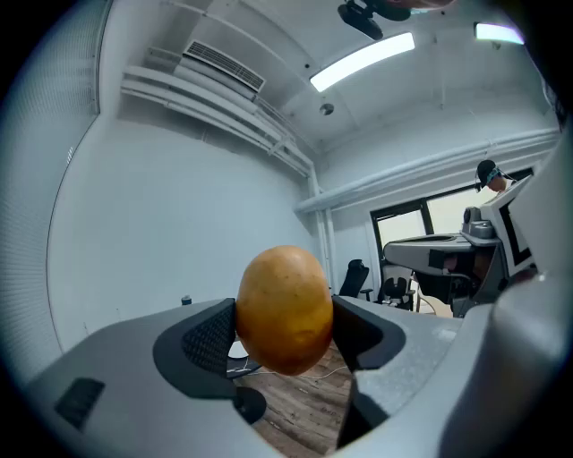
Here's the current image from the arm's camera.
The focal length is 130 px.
Locate the potato and estimate the distance from the camera (cm). Not visible? Then just say "N/A".
=> x=283, y=308, 6 cm
